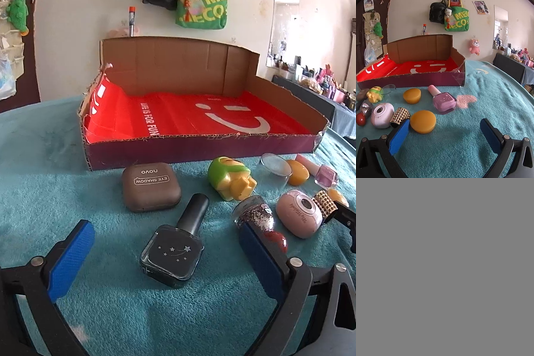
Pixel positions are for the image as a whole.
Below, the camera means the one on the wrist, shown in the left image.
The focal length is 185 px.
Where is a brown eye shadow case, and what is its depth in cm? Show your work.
Position in the image: (151, 190)
Edges: (122, 189), (179, 184)
Apparent size = sqrt((179 - 122)^2 + (189 - 184)^2) = 57 px
Actual size: about 4.7 cm
Distance = focal length * actual size / apparent size = 185 * 4.7 / 57 = 15.3 cm
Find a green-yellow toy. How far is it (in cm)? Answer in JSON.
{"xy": [230, 179], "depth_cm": 15.0}
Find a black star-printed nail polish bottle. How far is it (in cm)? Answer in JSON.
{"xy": [175, 249], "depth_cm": 10.6}
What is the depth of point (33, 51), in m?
0.828
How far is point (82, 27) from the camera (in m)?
0.839
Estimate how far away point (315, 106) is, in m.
0.842
